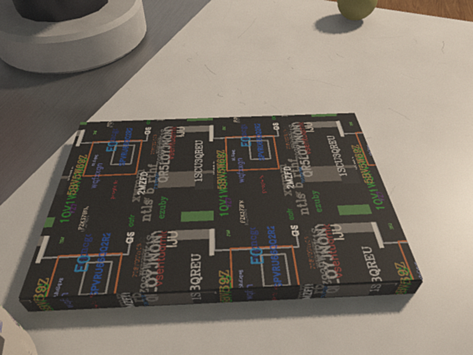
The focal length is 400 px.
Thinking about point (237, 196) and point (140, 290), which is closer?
point (140, 290)

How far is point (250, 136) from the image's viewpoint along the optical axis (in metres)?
0.268

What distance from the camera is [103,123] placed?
0.279 meters

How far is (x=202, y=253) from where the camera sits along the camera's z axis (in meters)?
0.205

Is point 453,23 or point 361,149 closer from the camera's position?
point 361,149

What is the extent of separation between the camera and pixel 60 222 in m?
0.219

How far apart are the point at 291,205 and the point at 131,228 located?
0.294 ft

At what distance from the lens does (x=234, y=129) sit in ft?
0.896

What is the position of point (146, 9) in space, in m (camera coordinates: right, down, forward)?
(-0.100, -0.187, 0.442)

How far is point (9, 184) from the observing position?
260 mm

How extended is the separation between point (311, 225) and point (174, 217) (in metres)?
0.076

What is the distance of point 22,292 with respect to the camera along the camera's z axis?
19.1 centimetres

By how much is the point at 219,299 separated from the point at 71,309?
74 millimetres

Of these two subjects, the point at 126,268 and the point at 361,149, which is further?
the point at 361,149

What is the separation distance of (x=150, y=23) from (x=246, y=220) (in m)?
0.289

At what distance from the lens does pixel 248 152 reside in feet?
0.844

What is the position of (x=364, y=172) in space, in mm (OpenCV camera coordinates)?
(79, -3, 244)

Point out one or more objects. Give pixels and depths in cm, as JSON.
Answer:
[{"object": "book", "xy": [219, 216], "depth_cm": 22.1}]
